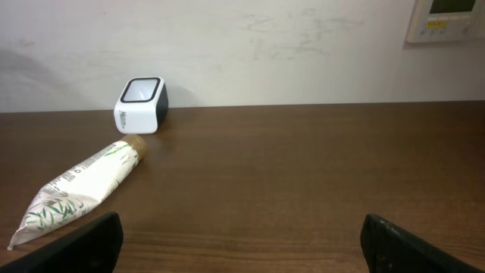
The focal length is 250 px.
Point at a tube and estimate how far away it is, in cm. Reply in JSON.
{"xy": [76, 192], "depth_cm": 32.3}
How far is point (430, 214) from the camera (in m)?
0.30
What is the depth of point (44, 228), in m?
0.28
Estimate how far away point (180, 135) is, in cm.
51.4
